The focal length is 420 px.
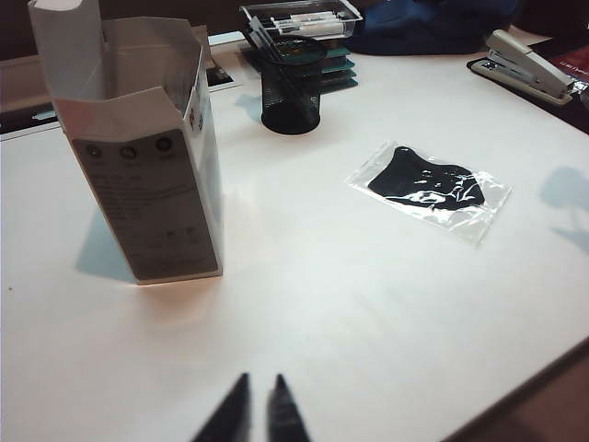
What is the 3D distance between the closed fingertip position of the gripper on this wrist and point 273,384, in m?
0.248

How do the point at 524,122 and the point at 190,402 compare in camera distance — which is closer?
the point at 190,402

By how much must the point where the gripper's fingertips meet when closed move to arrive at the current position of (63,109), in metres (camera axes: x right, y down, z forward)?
(-0.135, -0.106, 0.160)

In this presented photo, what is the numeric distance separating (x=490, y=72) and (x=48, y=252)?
2.240ft

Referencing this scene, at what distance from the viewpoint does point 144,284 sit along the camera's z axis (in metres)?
0.387

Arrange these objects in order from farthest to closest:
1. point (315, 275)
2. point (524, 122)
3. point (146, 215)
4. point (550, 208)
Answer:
1. point (524, 122)
2. point (550, 208)
3. point (315, 275)
4. point (146, 215)

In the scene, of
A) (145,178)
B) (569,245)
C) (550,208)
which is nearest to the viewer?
(145,178)

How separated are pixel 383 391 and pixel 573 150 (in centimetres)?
44.3

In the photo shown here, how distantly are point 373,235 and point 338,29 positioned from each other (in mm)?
384

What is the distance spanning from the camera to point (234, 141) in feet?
1.822

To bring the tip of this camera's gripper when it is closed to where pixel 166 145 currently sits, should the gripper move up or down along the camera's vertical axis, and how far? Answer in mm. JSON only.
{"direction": "up", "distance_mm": 90}

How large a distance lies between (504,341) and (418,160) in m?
0.254

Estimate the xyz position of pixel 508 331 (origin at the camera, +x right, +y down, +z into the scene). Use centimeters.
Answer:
(17.9, 9.4, 36.5)

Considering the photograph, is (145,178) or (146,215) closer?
(145,178)

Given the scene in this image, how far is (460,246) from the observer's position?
1.419 ft

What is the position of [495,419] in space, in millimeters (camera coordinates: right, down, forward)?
(145, 148, 316)

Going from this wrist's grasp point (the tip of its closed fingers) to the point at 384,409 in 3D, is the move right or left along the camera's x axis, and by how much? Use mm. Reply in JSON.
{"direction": "right", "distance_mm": 71}

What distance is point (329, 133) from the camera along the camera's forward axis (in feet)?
1.882

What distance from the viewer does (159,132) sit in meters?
0.277

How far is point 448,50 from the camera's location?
2.472ft

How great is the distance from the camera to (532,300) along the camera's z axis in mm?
387

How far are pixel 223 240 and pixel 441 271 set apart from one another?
220 millimetres

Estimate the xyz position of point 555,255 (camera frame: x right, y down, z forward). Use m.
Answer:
(0.257, 0.034, 0.427)

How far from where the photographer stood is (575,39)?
818 millimetres

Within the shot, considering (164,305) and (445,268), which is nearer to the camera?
(164,305)

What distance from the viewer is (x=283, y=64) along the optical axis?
0.509 m

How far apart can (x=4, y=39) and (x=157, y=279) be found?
47.2 cm
